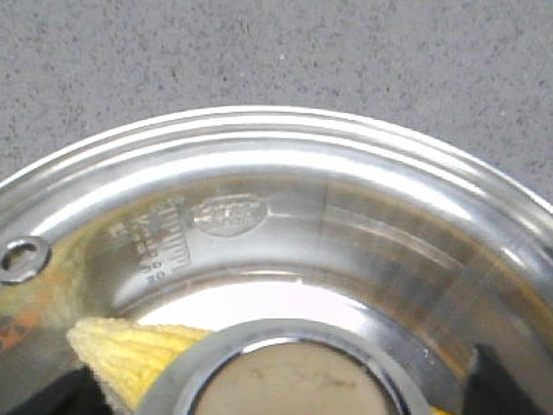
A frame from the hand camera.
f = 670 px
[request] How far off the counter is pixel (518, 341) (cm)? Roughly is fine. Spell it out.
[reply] eleven centimetres
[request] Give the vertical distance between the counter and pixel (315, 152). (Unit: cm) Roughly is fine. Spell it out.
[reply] fourteen centimetres
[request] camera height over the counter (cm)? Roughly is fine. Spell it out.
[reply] thirty-two centimetres
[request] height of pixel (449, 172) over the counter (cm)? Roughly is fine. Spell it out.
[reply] fourteen centimetres
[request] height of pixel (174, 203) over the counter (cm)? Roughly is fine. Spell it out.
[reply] thirteen centimetres
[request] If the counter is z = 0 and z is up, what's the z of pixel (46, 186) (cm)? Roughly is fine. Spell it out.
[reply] fifteen centimetres
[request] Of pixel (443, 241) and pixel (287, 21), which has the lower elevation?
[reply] pixel (287, 21)
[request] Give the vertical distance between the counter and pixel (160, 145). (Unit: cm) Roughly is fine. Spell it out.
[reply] fourteen centimetres
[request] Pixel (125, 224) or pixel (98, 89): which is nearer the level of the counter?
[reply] pixel (98, 89)
